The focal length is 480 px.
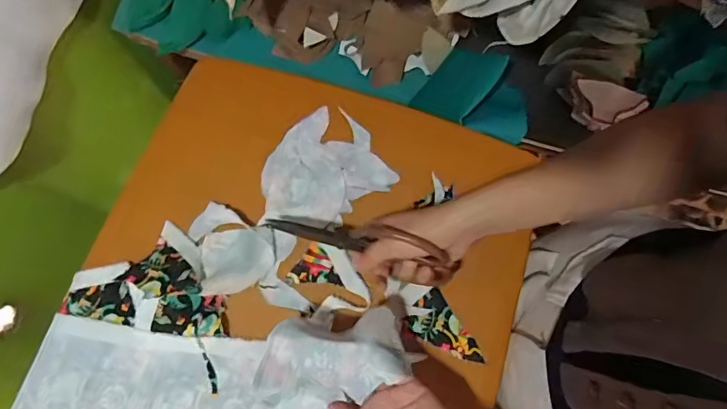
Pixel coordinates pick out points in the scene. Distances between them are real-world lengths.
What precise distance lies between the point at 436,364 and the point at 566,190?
0.235 metres

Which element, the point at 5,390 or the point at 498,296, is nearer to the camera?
the point at 498,296

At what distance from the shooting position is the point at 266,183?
585mm

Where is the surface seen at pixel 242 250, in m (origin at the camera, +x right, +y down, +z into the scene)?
(-0.140, 0.053, 0.559)

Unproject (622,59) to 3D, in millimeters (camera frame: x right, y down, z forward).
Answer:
(355, -199, 663)

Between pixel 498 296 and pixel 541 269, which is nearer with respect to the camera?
pixel 541 269

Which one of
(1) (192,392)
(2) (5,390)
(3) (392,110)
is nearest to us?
(1) (192,392)

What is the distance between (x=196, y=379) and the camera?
52.7 centimetres

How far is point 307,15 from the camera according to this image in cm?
72.2

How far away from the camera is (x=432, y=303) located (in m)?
0.538

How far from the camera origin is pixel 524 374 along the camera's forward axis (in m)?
0.460

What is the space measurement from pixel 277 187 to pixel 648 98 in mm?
512

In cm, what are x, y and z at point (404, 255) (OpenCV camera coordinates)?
(3.7, 4.7, 44.0)

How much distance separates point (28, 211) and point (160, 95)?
0.326 metres

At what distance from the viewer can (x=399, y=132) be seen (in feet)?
1.986

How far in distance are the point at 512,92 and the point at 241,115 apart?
37.7cm

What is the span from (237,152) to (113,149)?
15.01 inches

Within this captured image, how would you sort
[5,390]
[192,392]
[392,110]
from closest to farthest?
1. [192,392]
2. [392,110]
3. [5,390]

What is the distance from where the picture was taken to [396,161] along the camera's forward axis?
24.09 inches

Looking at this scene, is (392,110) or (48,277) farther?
(48,277)

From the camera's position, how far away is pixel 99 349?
1.756 feet

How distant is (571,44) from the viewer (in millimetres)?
652

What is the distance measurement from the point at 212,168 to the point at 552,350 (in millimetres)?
508
